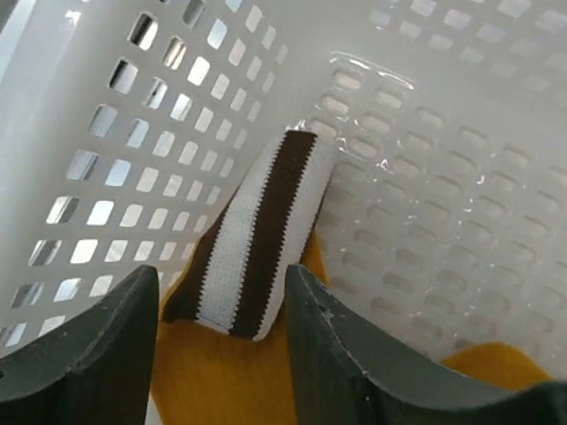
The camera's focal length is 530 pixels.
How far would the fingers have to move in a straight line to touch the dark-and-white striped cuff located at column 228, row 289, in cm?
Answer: 0.3 cm, roughly.
